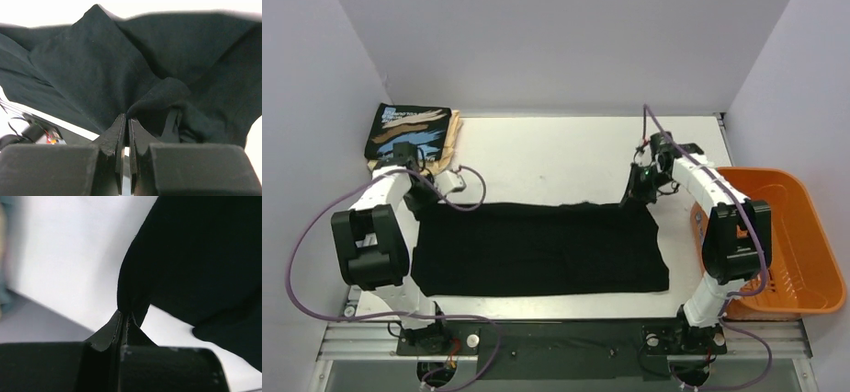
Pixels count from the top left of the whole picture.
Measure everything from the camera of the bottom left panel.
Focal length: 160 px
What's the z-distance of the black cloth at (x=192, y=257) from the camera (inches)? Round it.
6 in.
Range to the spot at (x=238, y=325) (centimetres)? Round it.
About 18 cm.
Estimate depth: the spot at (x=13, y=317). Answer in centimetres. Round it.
The depth is 29 cm.
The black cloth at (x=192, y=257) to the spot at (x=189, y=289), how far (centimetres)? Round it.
About 4 cm.
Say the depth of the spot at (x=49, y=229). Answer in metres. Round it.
Estimated at 0.16 m.
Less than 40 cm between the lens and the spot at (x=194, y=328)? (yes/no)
yes
